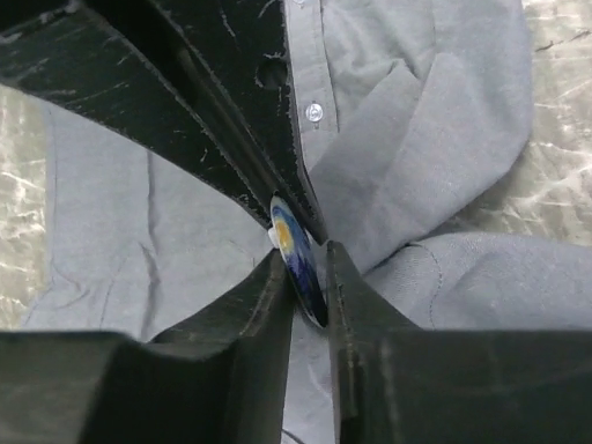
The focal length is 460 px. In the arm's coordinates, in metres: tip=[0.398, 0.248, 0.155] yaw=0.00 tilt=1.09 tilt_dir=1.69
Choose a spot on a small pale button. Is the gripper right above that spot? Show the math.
Small pale button: at (315, 111)
Spot straight below the gripper: (309, 251)
Gap right in the image ~ -0.034 m
Gap up in the image ~ 0.104 m
Image right, in the arm's axes = (cos(yaw), sin(yaw)) = (cos(0.00), sin(0.00)) = (1.000, 0.000)
Image up, in the arm's axes = (-sin(yaw), cos(yaw)) = (0.000, 1.000)
Move = gap right * image right + gap up * image up = -0.034 * (1.000, 0.000) + 0.104 * (0.000, 1.000) = (-0.034, 0.104) m
New position = tip + move = (0.398, 0.248) + (-0.034, 0.104) = (0.364, 0.352) m
Length of the move = sqrt((-0.034)**2 + 0.104**2) = 0.109 m
Lined up (within 0.02 m)? 0.109 >= 0.02, so no
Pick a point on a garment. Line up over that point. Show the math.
Garment: at (411, 44)
Spot straight below the gripper: (309, 251)
Gap right in the image ~ 0.031 m
Gap up in the image ~ 0.138 m
Image right, in the arm's axes = (cos(yaw), sin(yaw)) = (cos(0.00), sin(0.00)) = (1.000, 0.000)
Image up, in the arm's axes = (-sin(yaw), cos(yaw)) = (0.000, 1.000)
Move = gap right * image right + gap up * image up = 0.031 * (1.000, 0.000) + 0.138 * (0.000, 1.000) = (0.031, 0.138) m
New position = tip + move = (0.398, 0.248) + (0.031, 0.138) = (0.429, 0.386) m
Length of the move = sqrt(0.031**2 + 0.138**2) = 0.141 m
Lined up before the move (within 0.02 m)? 0.141 >= 0.02, so no
